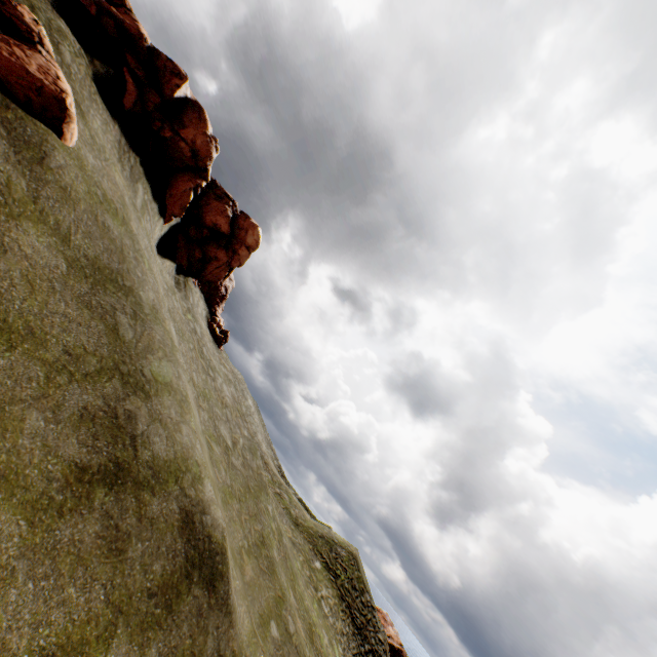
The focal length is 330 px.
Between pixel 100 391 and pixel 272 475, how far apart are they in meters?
38.1

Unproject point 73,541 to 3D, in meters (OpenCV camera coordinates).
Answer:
(-5.84, 4.88, 7.52)

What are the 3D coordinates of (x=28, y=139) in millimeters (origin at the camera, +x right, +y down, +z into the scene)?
(-8484, -5351, 9281)

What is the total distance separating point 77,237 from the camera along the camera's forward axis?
1054 cm

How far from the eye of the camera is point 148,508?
9898 millimetres

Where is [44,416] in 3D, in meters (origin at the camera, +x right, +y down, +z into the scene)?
(-6.89, 2.13, 7.97)

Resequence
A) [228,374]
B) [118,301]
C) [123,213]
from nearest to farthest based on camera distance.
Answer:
[118,301] → [123,213] → [228,374]

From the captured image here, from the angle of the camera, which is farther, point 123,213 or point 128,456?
point 123,213

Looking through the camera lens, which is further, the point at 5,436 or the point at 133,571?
the point at 133,571

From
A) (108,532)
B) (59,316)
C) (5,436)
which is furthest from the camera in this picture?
(59,316)

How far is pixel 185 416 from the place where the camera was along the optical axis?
14211 millimetres

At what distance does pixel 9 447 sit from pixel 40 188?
709 cm

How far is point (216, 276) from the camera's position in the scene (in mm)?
31438

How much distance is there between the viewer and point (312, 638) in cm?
2225

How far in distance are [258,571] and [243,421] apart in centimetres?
1178

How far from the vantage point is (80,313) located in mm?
10070

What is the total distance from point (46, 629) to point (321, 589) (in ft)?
110

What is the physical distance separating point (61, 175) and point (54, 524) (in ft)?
32.1

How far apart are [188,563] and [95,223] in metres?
12.0

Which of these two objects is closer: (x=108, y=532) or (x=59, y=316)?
(x=108, y=532)

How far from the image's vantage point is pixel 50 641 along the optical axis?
635cm

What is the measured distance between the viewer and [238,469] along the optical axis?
2255cm

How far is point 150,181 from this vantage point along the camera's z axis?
62.7ft
